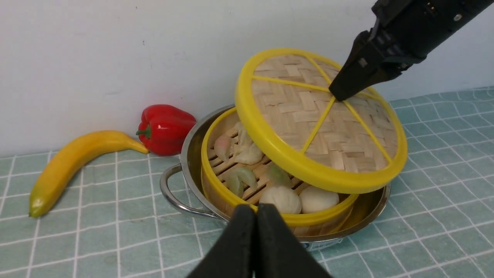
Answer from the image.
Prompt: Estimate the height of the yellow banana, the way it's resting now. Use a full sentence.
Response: As it sits, the yellow banana is 3.1 cm tall.

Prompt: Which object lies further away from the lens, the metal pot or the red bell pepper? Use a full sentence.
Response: From the camera's viewpoint, the farther of the metal pot and the red bell pepper is the red bell pepper.

